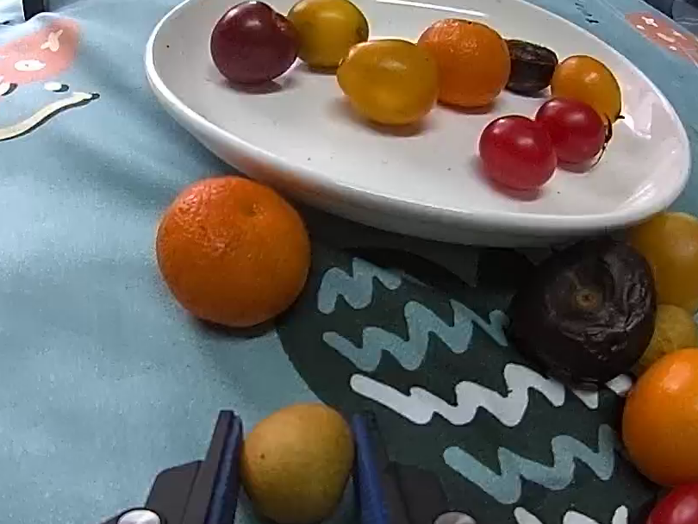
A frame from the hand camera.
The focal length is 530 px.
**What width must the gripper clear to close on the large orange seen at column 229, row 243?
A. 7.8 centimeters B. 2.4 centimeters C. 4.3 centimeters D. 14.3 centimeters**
C. 4.3 centimeters

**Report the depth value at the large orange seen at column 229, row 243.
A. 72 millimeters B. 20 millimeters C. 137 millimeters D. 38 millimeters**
C. 137 millimeters

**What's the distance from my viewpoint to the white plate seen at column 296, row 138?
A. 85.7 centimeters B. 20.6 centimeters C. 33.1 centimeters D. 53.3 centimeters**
B. 20.6 centimeters

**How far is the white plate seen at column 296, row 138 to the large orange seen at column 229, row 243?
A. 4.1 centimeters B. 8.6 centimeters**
B. 8.6 centimeters

